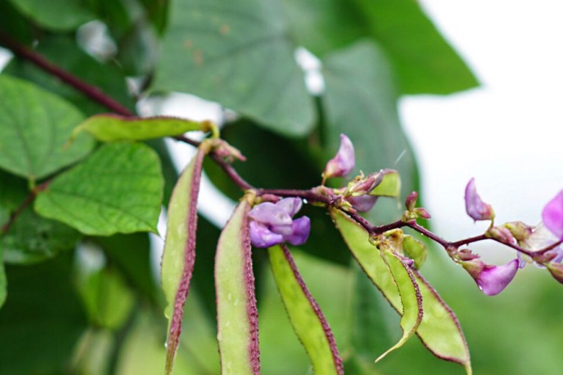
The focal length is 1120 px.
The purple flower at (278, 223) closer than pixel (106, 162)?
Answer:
Yes.
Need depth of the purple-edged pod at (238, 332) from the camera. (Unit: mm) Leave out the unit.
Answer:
314
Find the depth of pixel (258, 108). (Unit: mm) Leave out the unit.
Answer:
431
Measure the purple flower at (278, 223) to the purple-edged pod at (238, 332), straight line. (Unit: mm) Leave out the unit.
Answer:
35
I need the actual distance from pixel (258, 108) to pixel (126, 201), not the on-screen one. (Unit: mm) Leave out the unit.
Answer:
87
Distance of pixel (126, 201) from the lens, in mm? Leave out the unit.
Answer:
364
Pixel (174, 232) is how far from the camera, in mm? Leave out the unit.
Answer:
327
